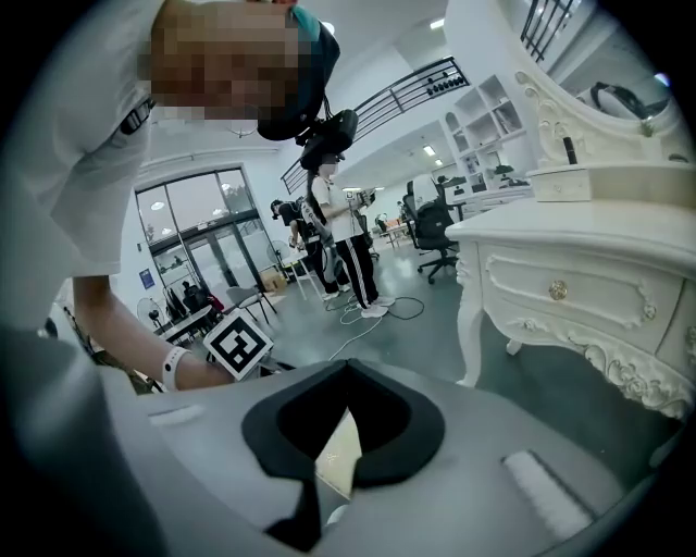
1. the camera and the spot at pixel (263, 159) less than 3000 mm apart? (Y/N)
N
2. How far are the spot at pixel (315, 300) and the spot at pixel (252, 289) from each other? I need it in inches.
About 39.2 in apart.
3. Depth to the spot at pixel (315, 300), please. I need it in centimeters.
Roughly 259.0 cm from the viewpoint.
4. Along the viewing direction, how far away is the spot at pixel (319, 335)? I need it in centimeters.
Roughly 160.4 cm from the viewpoint.
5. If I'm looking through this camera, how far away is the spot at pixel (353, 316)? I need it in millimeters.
Close to 1713 mm.
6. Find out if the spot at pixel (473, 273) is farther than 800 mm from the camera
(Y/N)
N
